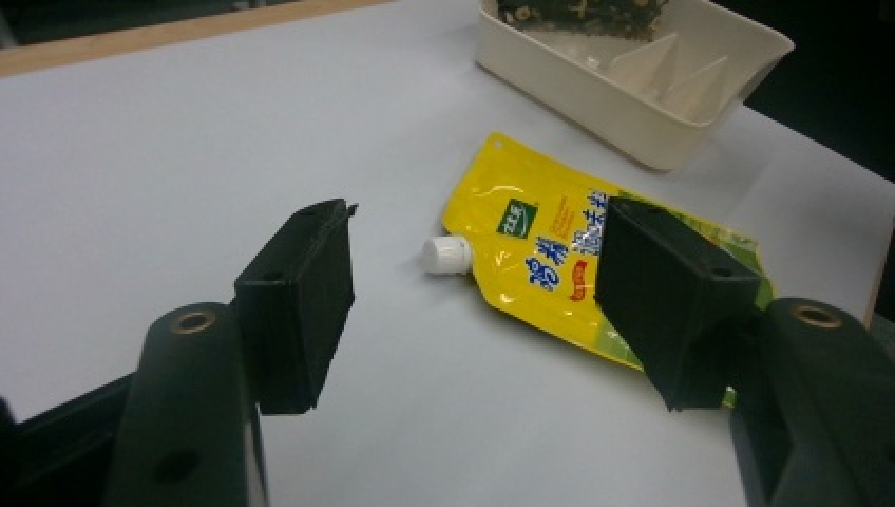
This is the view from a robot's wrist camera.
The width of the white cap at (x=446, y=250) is 26 mm.
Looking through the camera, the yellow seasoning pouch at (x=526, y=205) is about 299 mm away.
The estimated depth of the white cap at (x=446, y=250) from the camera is 244 mm.
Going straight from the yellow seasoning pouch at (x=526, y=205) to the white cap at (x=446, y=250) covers 81 mm.
